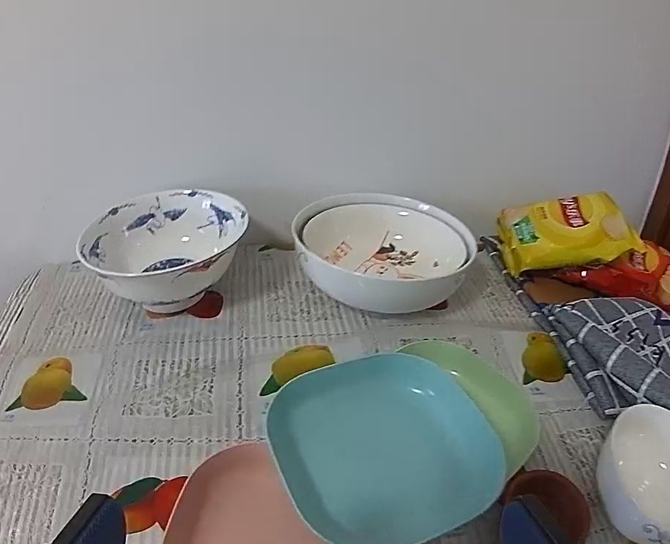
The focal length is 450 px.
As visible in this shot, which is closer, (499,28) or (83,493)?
(83,493)

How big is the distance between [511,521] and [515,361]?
0.354 meters

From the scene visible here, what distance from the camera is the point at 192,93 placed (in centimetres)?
47.5

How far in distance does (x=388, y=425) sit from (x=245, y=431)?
0.380ft

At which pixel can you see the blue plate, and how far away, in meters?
(385, 451), 0.286 meters

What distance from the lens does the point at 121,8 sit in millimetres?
401

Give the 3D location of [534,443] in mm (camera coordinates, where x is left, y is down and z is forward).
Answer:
(-156, 125, 306)

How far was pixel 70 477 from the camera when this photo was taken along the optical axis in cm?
27.9

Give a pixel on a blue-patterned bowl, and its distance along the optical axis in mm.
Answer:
(165, 254), 509 mm

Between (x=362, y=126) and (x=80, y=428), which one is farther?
(x=362, y=126)

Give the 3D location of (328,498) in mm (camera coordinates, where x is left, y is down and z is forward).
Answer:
(3, 140, 257)

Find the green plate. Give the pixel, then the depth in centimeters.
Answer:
(491, 389), 36.9 centimeters

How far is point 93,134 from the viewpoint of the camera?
46.9 cm

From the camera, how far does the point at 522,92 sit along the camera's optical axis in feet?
1.749

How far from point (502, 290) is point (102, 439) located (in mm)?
464

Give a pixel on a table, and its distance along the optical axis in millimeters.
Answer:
(44, 447), 297 millimeters

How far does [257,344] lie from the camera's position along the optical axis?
0.420 m

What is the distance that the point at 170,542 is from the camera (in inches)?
8.97

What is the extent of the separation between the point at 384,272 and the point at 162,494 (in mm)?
330

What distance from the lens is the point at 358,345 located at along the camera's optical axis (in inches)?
16.27

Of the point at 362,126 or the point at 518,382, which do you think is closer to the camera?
the point at 518,382
